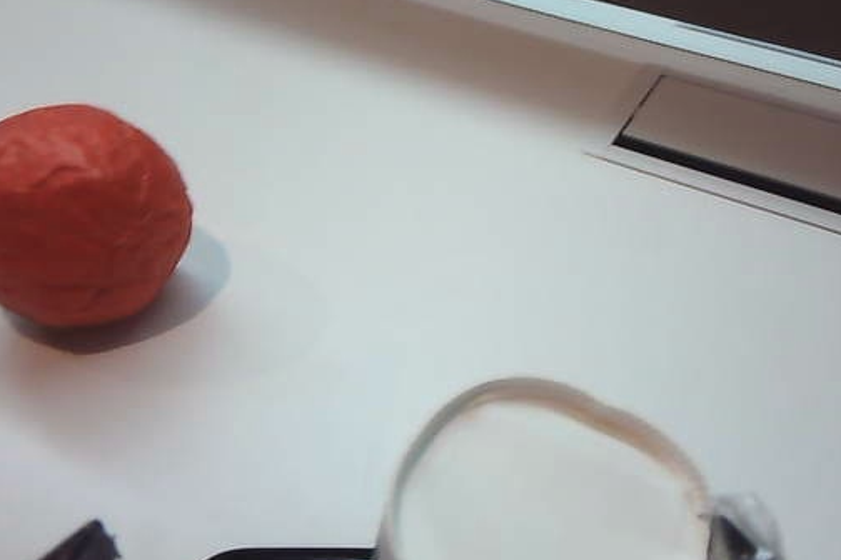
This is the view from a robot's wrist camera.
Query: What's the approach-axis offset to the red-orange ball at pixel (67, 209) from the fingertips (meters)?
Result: about 0.136 m
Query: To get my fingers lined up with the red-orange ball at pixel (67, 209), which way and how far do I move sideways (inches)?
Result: left 4.7 in
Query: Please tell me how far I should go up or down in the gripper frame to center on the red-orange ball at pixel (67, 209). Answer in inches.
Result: down 1.3 in
